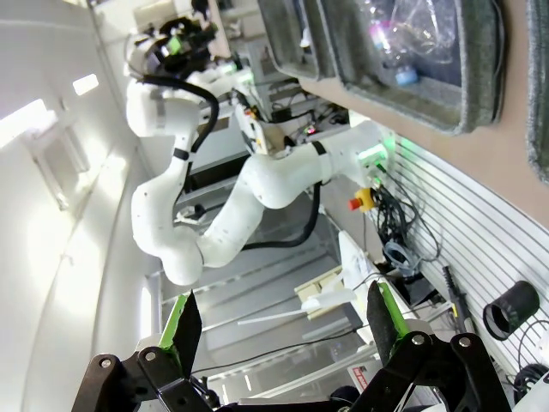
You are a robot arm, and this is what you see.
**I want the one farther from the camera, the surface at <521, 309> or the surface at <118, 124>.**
The surface at <118, 124>.

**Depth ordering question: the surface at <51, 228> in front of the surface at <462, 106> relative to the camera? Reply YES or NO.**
NO.

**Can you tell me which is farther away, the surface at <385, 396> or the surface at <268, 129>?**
The surface at <268, 129>.

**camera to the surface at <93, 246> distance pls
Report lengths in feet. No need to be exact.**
9 feet.

